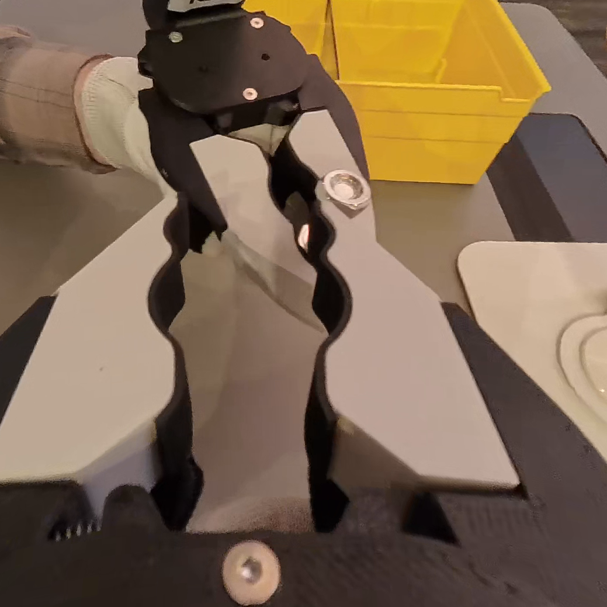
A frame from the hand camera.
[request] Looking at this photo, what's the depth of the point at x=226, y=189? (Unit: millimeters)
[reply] 181 mm.
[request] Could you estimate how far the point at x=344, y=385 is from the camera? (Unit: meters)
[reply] 0.079 m.
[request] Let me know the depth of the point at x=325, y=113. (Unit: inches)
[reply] 8.1 in.
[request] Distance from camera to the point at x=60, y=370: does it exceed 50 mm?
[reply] Yes.
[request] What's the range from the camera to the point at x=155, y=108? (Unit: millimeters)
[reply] 186 mm.
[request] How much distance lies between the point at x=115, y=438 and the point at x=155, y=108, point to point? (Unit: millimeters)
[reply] 161 mm.
